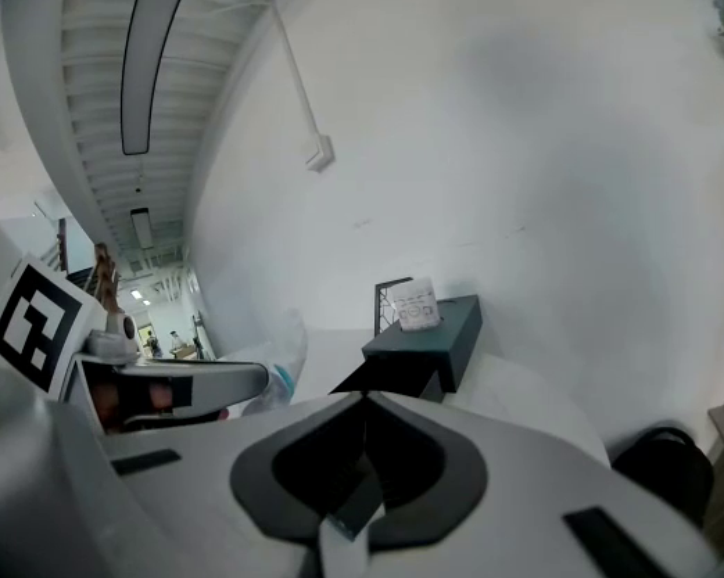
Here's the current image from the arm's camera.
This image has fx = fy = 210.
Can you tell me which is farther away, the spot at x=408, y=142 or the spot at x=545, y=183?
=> Of the spot at x=408, y=142 and the spot at x=545, y=183, the one sitting further away is the spot at x=408, y=142.
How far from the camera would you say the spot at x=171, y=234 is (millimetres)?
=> From where the picture was taken, the spot at x=171, y=234 is about 2510 millimetres away.
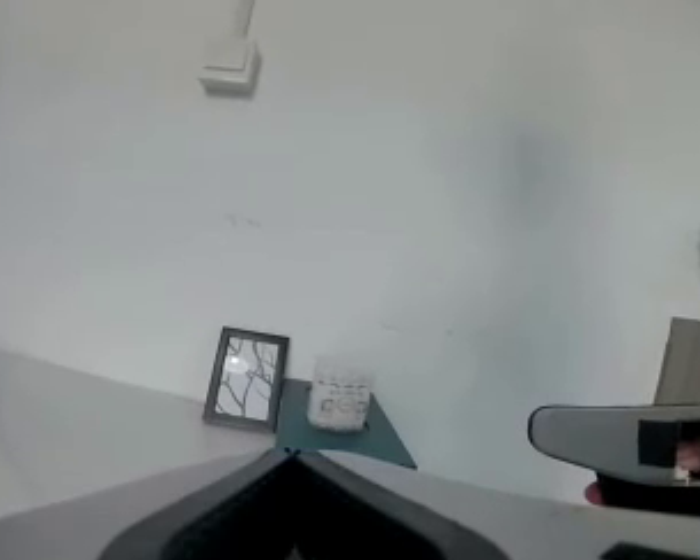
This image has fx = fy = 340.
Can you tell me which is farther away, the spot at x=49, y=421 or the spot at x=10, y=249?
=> Of the spot at x=49, y=421 and the spot at x=10, y=249, the one sitting further away is the spot at x=10, y=249.
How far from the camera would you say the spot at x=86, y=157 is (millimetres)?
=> From where the picture was taken, the spot at x=86, y=157 is about 483 millimetres away.
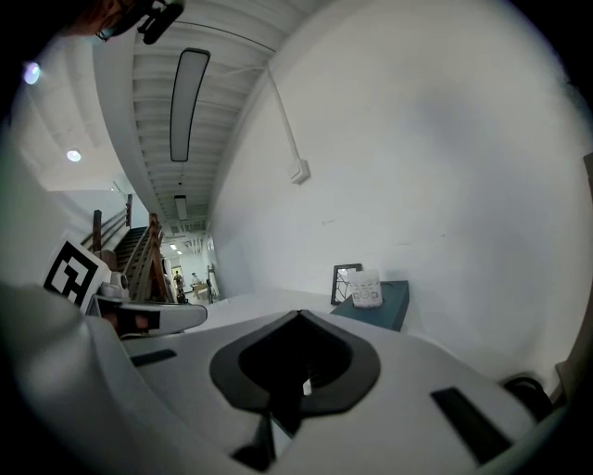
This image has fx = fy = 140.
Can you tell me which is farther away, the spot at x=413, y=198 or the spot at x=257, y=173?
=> Of the spot at x=413, y=198 and the spot at x=257, y=173, the one sitting further away is the spot at x=257, y=173.
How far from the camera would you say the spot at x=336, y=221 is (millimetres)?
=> From where the picture was taken, the spot at x=336, y=221 is about 510 millimetres away.
